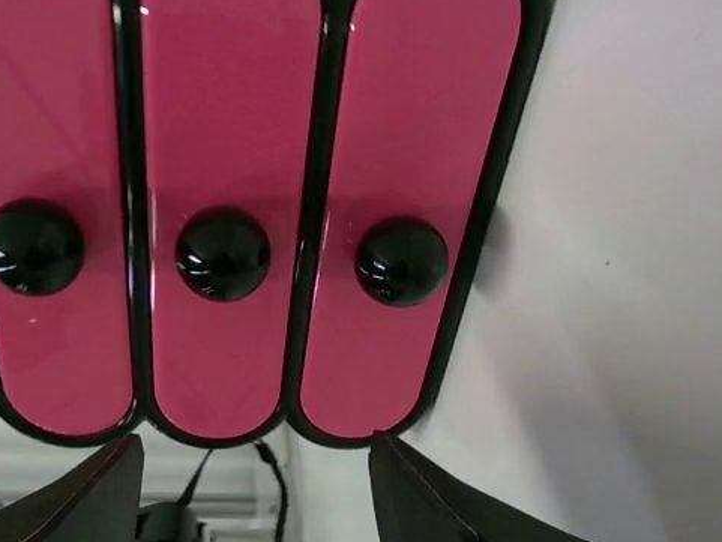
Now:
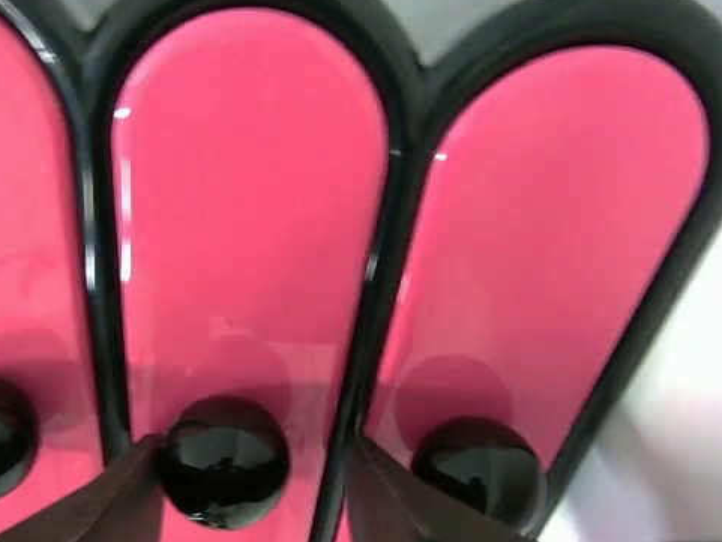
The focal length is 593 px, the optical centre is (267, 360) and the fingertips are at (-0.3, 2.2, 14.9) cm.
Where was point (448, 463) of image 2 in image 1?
[381, 245]
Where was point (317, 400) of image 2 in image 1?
[286, 210]
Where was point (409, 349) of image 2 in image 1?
[346, 170]
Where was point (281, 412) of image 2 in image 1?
[261, 218]
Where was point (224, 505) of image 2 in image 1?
[223, 276]
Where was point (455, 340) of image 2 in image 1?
[377, 162]
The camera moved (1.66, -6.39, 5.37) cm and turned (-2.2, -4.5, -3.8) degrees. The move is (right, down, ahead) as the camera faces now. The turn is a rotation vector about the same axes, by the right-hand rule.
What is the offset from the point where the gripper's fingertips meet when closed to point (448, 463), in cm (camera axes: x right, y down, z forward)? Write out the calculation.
Match in image 1: (381, 245)
Lens distortion: small
Without the rotation = (381, 245) rotated by (2.2, 4.5, 3.8) degrees = (440, 228)
Shift in y = 228 − 463 = -235 px
Pixels from centre = 228 − 360 = -132 px
Depth = (focal length × move down − pixels from centre × move ahead) / shift = (593 × (-6.39) − (-132) × 5.37) / (-235) = (-3789.27 − (-708.84)) / (-235) = -3080.43 / (-235) = 13.1 cm
Right of the camera = (x − centre x) × depth / focal length = (448 − 267) × 13.1 / 593 = 4.0 cm
Down from the camera = (y − centre y) × depth / focal length = (463 − 360) × 13.1 / 593 = 2.3 cm
From the fingertips = (right, down, depth) − fingertips = (4.0, 2.3, 13.1) − (-0.3, 2.2, 14.9) = (4.3, 0.1, -1.8) cm
Between the fingers? maybe
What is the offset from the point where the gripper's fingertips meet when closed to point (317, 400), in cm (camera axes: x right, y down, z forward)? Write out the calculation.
Match in image 1: (286, 210)
Lens distortion: small
Without the rotation = (286, 210) rotated by (2.2, 4.5, 3.8) degrees = (344, 188)
Shift in y = 188 − 400 = -212 px
Pixels from centre = 188 − 360 = -172 px
Depth = (focal length × move down − pixels from centre × move ahead) / shift = (593 × (-6.39) − (-172) × 5.37) / (-212) = (-3789.27 − (-923.64)) / (-212) = -2865.63 / (-212) = 13.5 cm
Right of the camera = (x − centre x) × depth / focal length = (317 − 267) × 13.5 / 593 = 1.1 cm
Down from the camera = (y − centre y) × depth / focal length = (400 − 360) × 13.5 / 593 = 0.9 cm
From the fingertips = (right, down, depth) − fingertips = (1.1, 0.9, 13.5) − (-0.3, 2.2, 14.9) = (1.4, -1.3, -1.4) cm
Between the fingers? no
